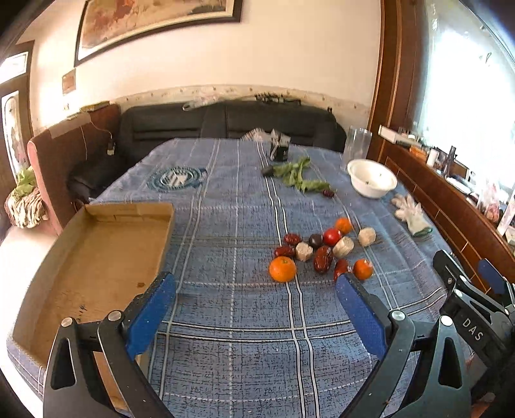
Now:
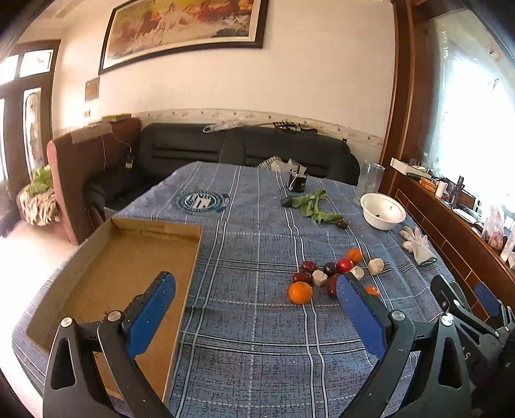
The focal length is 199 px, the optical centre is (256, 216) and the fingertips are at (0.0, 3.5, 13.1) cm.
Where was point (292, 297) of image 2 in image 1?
[273, 275]
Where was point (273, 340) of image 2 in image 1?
[254, 324]
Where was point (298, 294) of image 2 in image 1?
[280, 271]
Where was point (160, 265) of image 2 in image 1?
[133, 249]
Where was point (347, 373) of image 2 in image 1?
[338, 360]
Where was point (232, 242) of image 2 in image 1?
[208, 218]
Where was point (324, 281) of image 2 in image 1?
[309, 255]
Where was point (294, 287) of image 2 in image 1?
[276, 264]
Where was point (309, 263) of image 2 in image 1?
[292, 236]
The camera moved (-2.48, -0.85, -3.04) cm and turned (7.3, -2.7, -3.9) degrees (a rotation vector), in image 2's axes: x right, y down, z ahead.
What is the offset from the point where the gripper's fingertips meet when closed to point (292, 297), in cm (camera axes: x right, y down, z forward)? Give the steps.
Match in image 1: (273, 275)
Lens distortion: too large to triangulate
Estimated depth ≈ 26.8 cm
Right of the camera ≈ 5.2 cm
Down from the camera ≈ 11.9 cm
From the fingertips = (right, down, depth) − fingertips = (5.2, 11.9, 26.8) − (0.0, 3.5, 13.1) = (5.2, 8.4, 13.7) cm
Would closing now pinch that exact spot? no
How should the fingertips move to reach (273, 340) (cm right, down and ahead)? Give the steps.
Match in image 1: (254, 324)
Lens distortion: too large to triangulate
Estimated depth ≈ 21.8 cm
Right of the camera ≈ 2.2 cm
Down from the camera ≈ 15.9 cm
From the fingertips = (right, down, depth) − fingertips = (2.2, 15.9, 21.8) − (0.0, 3.5, 13.1) = (2.2, 12.4, 8.7) cm
Would closing now pinch that exact spot? no
